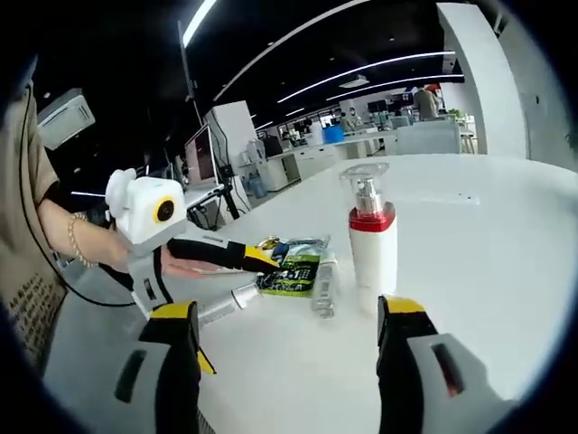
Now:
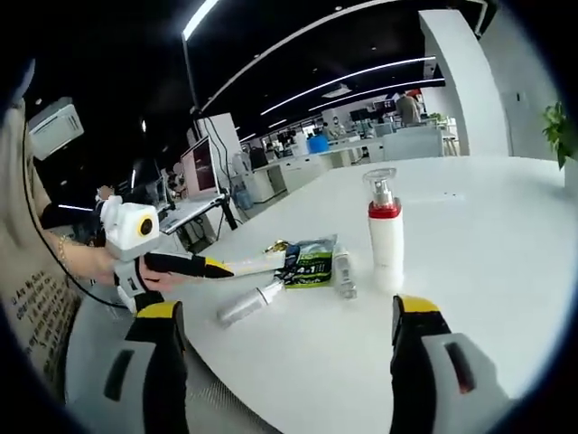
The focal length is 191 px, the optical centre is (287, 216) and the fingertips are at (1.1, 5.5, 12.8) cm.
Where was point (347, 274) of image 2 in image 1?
[327, 288]
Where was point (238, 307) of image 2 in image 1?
[212, 309]
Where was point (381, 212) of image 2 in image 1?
[366, 224]
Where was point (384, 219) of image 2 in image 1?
[369, 232]
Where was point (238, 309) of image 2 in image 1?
[211, 311]
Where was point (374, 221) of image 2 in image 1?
[356, 233]
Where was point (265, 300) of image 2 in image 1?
[239, 305]
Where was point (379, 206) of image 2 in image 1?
[364, 215]
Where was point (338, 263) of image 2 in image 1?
[321, 272]
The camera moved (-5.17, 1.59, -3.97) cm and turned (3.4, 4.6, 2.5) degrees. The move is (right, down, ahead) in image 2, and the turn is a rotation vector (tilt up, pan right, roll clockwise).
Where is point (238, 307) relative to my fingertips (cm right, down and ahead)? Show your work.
In image 1: (212, 309)
Lens distortion: too large to triangulate
Estimated depth ≈ 26.5 cm
Right of the camera ≈ -7.6 cm
Down from the camera ≈ 14.3 cm
Offset = (right, down, depth) - fingertips = (-7.6, 14.3, 26.5) - (1.1, 5.5, 12.8) = (-8.7, 8.8, 13.7) cm
Between the fingers? no
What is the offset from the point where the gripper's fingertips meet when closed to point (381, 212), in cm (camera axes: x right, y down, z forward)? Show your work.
In image 1: (366, 224)
Lens distortion: too large to triangulate
Estimated depth ≈ 19.2 cm
Right of the camera ≈ 10.4 cm
Down from the camera ≈ -0.4 cm
Offset = (right, down, depth) - fingertips = (10.4, -0.4, 19.2) - (1.1, 5.5, 12.8) = (9.3, -5.9, 6.4) cm
Between the fingers? no
